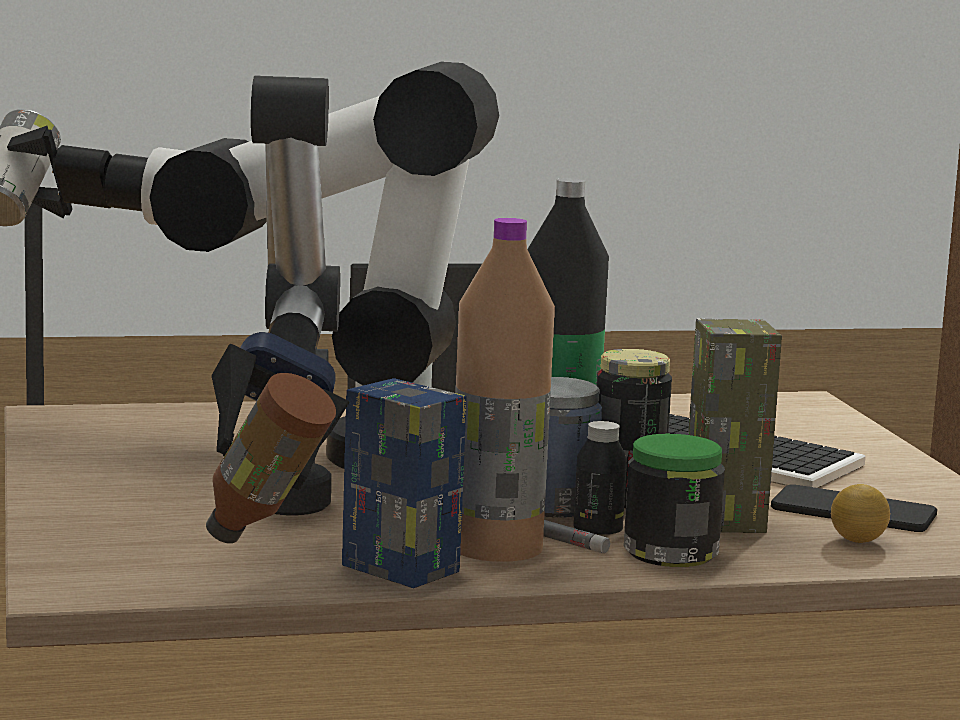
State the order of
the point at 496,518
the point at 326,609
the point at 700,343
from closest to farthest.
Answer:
1. the point at 326,609
2. the point at 496,518
3. the point at 700,343

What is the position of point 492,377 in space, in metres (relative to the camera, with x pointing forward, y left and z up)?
(1.808, -0.011, -0.016)

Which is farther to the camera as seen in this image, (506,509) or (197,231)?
(197,231)

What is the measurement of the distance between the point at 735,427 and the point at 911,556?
207mm

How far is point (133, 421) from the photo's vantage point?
2.270 meters

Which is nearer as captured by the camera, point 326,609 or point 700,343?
point 326,609

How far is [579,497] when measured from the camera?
6.365 ft

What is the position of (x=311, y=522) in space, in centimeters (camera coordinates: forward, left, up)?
(193.7, 16.3, -15.7)

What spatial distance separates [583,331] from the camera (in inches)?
82.19

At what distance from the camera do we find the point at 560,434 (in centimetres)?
195.9

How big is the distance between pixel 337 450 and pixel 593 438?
322 mm

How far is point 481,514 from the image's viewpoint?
183.9 cm

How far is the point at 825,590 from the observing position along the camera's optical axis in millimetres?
1832

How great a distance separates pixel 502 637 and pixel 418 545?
2187 mm

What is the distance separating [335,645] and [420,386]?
211.2cm

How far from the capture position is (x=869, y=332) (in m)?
6.862

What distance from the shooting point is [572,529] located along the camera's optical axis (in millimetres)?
1900
